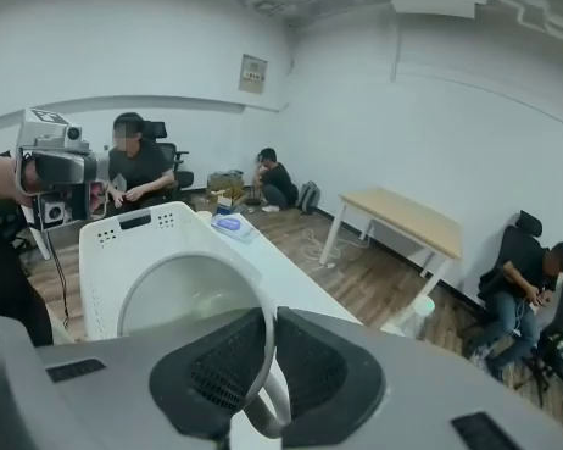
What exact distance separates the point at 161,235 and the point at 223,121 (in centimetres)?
270.9

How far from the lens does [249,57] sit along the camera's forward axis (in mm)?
2152

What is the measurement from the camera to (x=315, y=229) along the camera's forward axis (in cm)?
245.8

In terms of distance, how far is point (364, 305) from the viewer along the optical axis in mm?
1475

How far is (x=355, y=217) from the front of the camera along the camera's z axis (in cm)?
250.2

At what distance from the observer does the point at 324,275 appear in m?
1.747

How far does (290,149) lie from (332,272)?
7.194 feet

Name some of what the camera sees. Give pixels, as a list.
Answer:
- cup [184, 292]

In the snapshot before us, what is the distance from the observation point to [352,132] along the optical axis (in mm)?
2204

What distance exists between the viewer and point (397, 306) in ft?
4.907

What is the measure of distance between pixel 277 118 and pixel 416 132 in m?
2.278

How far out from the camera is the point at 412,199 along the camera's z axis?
1.889 metres

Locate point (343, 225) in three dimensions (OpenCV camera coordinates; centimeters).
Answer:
(90.5, 0.3, 265.6)

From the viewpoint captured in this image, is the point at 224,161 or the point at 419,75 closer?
the point at 419,75

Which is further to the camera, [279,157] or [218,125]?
[279,157]

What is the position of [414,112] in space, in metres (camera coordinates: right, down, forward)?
(1.493, -1.220, 1.610)

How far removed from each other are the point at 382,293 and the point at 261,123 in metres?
3.027
